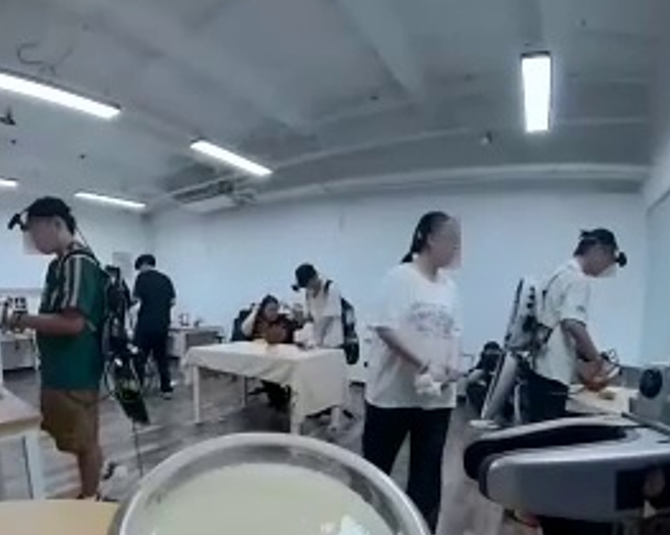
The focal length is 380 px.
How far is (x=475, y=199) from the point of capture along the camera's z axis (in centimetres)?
490.2

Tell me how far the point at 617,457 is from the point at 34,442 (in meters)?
1.573

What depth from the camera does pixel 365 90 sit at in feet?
14.731

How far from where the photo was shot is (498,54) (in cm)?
367.5

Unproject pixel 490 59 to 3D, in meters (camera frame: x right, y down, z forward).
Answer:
(1.547, -2.082, 3.780)

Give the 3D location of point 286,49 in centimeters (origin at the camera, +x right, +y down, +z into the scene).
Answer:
(-39.8, -212.2, 368.0)

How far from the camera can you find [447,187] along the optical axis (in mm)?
5074

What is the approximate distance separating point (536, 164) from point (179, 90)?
3.907 m

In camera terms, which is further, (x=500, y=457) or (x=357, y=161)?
(x=357, y=161)

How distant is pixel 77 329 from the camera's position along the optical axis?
1420mm

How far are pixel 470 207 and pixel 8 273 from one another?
21.808 feet

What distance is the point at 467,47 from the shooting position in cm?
363.0

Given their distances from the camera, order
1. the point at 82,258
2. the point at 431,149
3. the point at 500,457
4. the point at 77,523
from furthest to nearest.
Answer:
the point at 431,149 > the point at 82,258 > the point at 77,523 > the point at 500,457

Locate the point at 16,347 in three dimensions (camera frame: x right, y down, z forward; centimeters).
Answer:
(-484.8, 98.1, 461.3)

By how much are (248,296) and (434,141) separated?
11.281 ft

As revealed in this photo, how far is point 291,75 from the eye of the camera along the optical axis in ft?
13.460

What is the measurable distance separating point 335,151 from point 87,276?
391.8 cm

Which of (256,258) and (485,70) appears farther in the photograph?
(256,258)

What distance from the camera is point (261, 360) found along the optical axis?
287.7 centimetres

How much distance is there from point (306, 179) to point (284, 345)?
9.068ft

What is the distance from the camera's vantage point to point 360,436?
10.494 ft

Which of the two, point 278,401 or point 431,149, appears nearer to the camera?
point 278,401

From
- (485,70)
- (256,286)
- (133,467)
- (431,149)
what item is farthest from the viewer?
(256,286)
